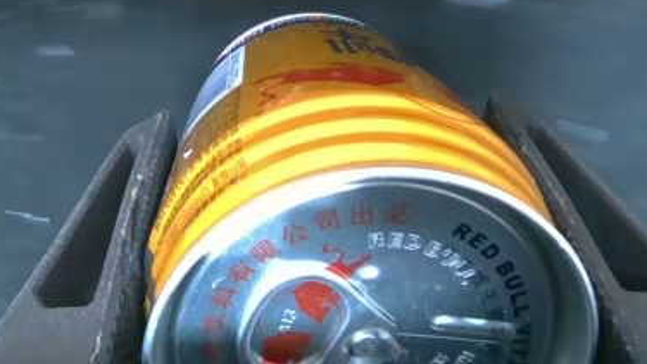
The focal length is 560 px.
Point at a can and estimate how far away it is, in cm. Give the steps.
Position in the image: (373, 313)
Edge pixels: (154, 231), (556, 231)
Size in pixels = 556 - 154 = 402 px
Real size ≈ 5.6 cm
Depth = focal length · real size / size in pixels = 560 · 5.6 / 402 = 7.8 cm
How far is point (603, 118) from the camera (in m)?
0.176
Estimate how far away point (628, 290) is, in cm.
8.0
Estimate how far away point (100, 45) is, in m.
0.152
